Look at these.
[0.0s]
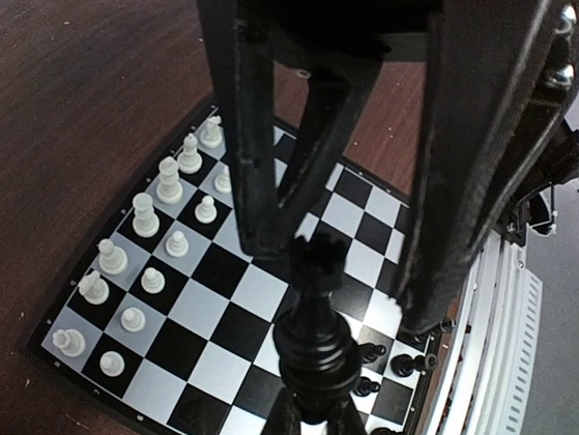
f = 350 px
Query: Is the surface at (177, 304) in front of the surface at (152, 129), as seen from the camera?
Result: yes
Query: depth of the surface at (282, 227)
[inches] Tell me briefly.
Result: Looks like 3.8 in.
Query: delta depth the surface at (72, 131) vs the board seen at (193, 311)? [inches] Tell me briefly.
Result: The surface at (72, 131) is farther by 1.7 in.
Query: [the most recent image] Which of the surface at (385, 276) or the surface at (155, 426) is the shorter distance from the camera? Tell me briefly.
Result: The surface at (155, 426) sits closer.
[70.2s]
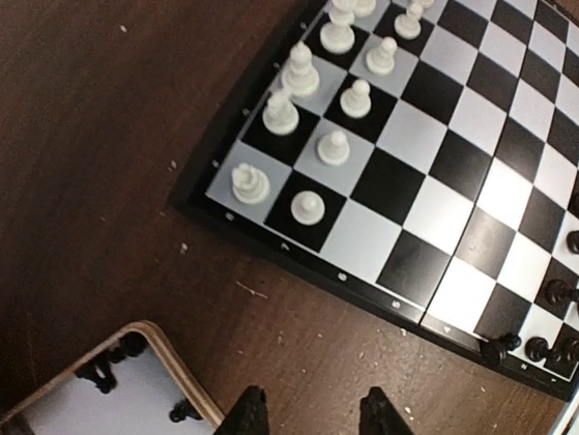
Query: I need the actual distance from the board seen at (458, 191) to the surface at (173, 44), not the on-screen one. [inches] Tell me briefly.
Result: Best guess: 7.6 in.
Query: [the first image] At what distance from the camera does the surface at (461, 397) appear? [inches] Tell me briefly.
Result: 10.4 in or so.
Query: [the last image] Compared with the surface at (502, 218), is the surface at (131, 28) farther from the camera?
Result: yes
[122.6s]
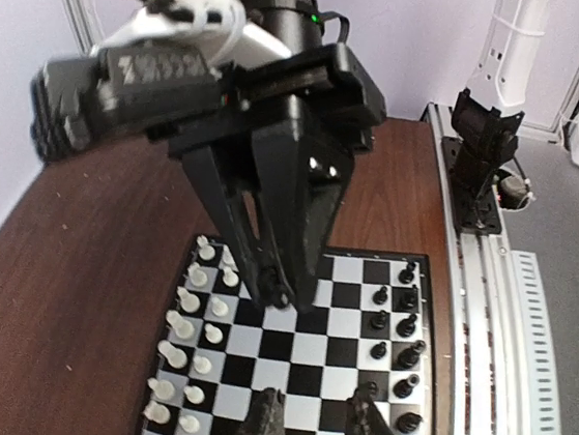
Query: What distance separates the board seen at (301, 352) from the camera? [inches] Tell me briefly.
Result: Its depth is about 12.5 in.
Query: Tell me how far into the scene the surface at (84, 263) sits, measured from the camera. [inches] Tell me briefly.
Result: It's about 16.4 in away.
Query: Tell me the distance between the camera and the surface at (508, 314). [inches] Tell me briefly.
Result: Somewhere near 13.2 in.
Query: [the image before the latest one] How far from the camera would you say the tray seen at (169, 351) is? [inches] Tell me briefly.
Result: 6.8 in, roughly.
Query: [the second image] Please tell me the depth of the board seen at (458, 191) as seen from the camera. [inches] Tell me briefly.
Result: It's 6.8 in away.
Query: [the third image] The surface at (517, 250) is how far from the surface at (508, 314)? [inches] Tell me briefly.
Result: Roughly 3.9 in.
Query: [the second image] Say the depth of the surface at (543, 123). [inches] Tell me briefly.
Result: Somewhere near 6.9 in.
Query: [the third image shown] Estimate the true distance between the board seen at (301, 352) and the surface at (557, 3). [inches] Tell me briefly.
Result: The distance is about 25.7 in.
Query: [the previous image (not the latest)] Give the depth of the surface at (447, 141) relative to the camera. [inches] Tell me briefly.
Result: About 6.9 in.
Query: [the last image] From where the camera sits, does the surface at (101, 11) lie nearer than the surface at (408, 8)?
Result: no
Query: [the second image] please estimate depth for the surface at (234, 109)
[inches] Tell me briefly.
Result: The surface at (234, 109) sits about 7.0 in away.
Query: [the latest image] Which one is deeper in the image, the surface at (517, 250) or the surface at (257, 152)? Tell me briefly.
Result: Farther: the surface at (517, 250)
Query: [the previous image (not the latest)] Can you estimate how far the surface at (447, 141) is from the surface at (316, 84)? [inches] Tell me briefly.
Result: The distance is about 3.1 in.
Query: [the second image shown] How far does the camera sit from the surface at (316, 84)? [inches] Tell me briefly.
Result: Roughly 6.8 in.
